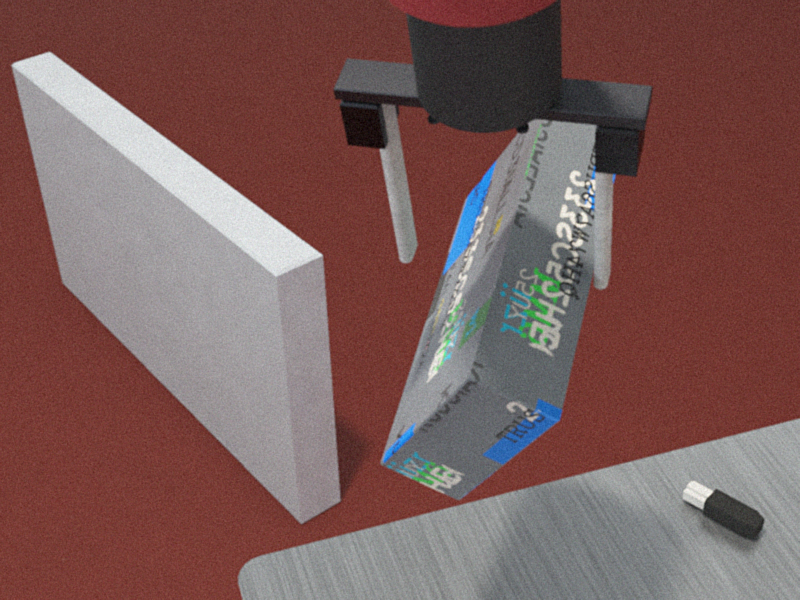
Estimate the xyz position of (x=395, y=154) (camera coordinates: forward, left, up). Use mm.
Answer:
(497, 2, 61)

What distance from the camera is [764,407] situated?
73.23 inches

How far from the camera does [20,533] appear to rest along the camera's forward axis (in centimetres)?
168.2

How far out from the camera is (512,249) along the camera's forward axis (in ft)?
1.663

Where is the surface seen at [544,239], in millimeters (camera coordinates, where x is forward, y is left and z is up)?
(517, -63, 26)

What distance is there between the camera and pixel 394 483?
1.745 meters

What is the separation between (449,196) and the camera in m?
2.376

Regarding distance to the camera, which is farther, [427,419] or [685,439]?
[685,439]

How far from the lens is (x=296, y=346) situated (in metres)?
1.503

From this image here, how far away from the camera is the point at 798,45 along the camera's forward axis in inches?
114.05

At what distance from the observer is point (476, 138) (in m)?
2.561

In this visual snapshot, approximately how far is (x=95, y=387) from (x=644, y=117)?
161.6 centimetres

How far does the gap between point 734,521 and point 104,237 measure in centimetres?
134.8

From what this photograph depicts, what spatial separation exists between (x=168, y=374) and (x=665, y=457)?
1.230 metres

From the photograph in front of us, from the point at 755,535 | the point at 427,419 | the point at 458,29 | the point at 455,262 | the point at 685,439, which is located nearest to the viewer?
the point at 458,29

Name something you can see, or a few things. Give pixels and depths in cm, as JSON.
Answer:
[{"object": "box", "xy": [502, 314], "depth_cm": 48.8}]

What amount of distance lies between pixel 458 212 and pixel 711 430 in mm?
724

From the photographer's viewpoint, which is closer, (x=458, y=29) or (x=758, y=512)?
(x=458, y=29)
